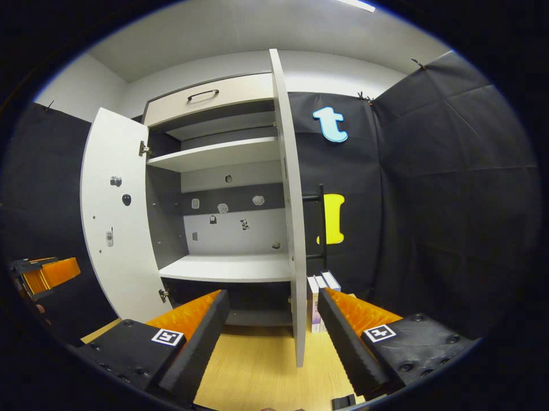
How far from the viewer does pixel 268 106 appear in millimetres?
575

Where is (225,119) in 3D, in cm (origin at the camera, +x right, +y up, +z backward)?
(-19.6, 40.0, -65.4)

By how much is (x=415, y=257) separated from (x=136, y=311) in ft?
4.095

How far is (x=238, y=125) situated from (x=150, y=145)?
0.389 meters

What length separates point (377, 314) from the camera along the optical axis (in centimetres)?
8.6

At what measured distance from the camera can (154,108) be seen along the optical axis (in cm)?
52.0

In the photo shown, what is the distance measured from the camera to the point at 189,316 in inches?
3.83

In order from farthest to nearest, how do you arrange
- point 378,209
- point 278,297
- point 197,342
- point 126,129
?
point 378,209 > point 278,297 > point 126,129 > point 197,342

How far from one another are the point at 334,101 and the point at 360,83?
42.1 centimetres

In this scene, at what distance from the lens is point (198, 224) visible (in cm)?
80.5

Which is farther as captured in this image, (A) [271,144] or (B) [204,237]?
(B) [204,237]

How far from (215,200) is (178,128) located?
407 mm

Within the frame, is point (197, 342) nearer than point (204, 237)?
Yes

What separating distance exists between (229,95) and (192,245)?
0.760m

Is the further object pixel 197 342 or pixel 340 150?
pixel 340 150

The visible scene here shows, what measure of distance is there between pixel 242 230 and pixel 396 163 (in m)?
0.932

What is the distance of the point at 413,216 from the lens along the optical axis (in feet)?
2.496

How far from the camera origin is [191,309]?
109 millimetres

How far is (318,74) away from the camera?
1.007 metres

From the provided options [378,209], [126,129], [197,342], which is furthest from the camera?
[378,209]

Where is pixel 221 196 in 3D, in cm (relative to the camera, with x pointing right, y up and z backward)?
(-23.9, 4.9, -79.6)

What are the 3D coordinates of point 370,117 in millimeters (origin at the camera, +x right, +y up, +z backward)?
(625, 651, -939)

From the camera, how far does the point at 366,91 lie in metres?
0.995
